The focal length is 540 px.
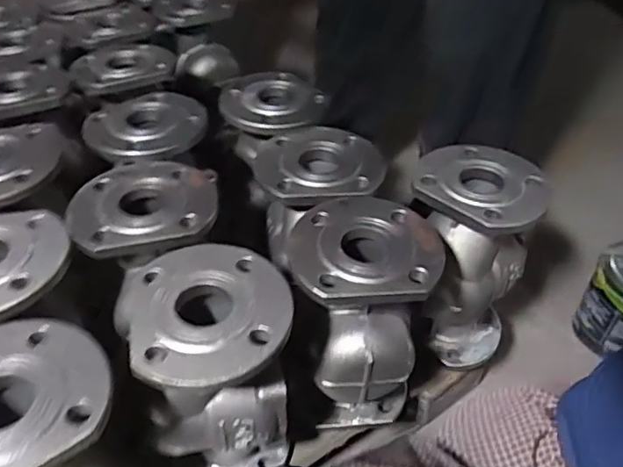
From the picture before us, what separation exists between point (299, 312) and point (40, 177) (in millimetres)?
354

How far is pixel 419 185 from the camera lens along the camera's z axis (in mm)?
637

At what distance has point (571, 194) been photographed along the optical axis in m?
1.176

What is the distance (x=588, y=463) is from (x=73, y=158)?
0.802 metres

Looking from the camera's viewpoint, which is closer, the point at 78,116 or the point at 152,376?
the point at 152,376

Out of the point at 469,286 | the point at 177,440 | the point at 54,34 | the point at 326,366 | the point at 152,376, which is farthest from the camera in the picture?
the point at 54,34

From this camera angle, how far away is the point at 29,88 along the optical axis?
79.3cm

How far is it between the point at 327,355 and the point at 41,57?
0.741 metres

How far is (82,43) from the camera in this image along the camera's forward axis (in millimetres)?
910

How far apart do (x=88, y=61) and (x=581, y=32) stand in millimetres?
866

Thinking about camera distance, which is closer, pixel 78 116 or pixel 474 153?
pixel 474 153

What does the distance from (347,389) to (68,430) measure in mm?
303

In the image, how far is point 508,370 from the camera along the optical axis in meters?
0.911

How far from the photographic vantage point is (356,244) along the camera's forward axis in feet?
1.997

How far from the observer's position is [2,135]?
67.3cm

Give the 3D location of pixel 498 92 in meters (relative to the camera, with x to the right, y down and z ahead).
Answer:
(0.366, -0.276, 1.058)

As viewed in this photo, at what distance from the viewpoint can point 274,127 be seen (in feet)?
2.396

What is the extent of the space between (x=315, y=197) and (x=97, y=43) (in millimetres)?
520

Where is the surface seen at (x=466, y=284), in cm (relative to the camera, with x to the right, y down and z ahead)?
(18.8, 6.2, 65.7)

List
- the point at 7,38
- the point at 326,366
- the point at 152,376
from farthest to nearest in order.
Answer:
the point at 7,38, the point at 326,366, the point at 152,376

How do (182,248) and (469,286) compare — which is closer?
(182,248)

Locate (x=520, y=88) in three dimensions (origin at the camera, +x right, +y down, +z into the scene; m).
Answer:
(0.407, -0.283, 1.055)

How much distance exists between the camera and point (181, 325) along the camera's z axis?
0.477 metres
